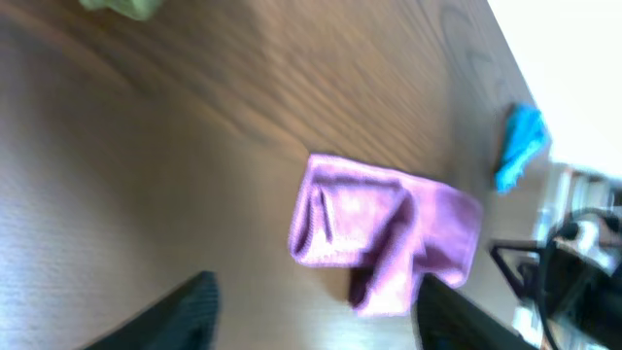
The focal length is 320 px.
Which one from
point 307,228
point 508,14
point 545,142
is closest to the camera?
point 307,228

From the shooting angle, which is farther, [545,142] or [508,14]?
[545,142]

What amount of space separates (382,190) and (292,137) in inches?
5.29

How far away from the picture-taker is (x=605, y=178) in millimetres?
1196

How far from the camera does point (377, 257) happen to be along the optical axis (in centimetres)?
33.9

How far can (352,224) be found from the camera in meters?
0.309

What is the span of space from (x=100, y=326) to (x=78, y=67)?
0.144m

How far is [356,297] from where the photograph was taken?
1.131 ft

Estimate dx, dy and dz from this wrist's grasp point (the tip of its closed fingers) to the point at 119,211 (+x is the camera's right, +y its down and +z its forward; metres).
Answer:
(-0.111, -0.013, 0.086)

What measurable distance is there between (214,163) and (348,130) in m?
0.140

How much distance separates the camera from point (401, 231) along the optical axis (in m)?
0.340

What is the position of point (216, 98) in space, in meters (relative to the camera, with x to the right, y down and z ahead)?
(-0.066, -0.052, 0.212)

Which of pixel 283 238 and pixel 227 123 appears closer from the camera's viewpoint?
pixel 227 123

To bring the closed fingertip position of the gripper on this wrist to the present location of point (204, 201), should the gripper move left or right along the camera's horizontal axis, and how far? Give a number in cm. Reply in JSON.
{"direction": "left", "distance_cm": 7.4}

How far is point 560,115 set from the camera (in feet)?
2.712

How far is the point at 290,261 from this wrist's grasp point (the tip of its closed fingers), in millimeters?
186

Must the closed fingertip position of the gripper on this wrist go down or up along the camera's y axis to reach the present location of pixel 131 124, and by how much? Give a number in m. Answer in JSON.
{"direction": "up", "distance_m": 0.063}

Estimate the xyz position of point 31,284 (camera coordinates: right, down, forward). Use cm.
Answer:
(-14.3, 5.5, 15.8)

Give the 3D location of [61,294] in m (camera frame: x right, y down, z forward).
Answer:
(-0.134, 0.063, 0.167)

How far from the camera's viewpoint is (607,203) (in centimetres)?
117.9

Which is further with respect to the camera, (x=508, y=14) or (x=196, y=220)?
(x=508, y=14)

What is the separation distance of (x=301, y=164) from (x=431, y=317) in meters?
0.200

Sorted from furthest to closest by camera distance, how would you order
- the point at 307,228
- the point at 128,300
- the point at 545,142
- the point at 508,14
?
the point at 545,142
the point at 508,14
the point at 307,228
the point at 128,300

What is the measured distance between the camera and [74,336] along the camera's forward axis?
0.568 feet

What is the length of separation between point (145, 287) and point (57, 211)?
0.067 meters

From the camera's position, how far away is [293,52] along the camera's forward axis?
251 mm
